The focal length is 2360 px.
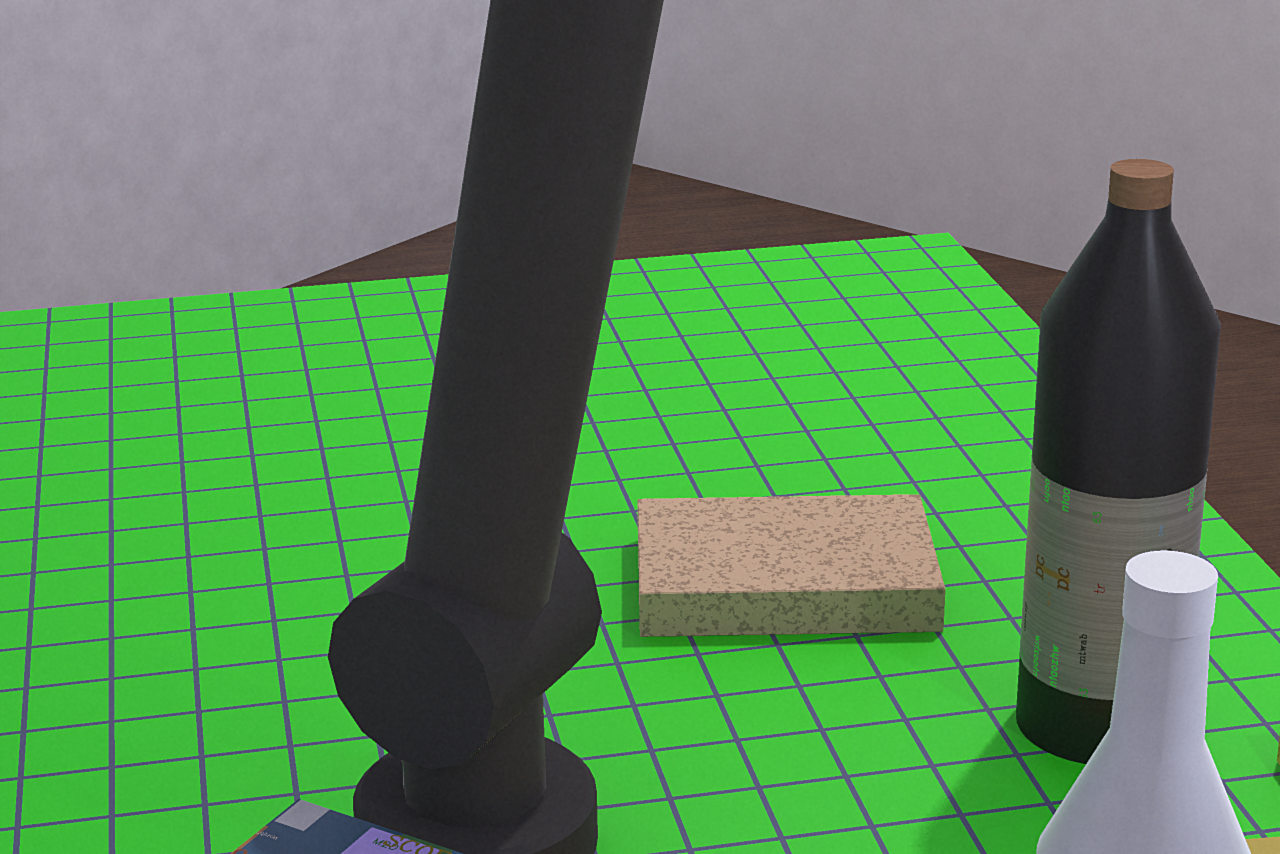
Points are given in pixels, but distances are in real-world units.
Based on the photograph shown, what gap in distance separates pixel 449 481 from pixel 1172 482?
1.206 feet

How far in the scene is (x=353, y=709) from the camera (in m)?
1.11

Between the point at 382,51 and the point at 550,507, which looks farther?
the point at 382,51

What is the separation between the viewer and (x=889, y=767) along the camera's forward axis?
1.23m

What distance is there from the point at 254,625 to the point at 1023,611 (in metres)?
0.45

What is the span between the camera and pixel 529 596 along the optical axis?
108.0 centimetres

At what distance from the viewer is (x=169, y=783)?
1.23 meters

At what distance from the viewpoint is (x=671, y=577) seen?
4.472 ft

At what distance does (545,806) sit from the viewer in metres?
1.14

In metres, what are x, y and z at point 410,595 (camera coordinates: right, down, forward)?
(-0.103, 0.076, 1.063)

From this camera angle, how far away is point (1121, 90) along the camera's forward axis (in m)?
3.96

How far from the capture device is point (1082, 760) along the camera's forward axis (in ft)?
4.04

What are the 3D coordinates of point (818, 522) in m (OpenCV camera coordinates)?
(0.108, 0.058, 1.424)

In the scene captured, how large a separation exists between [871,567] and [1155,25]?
2709 mm

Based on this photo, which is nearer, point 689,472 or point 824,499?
point 824,499

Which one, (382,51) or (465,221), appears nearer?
(465,221)

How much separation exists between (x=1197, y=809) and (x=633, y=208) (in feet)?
12.23
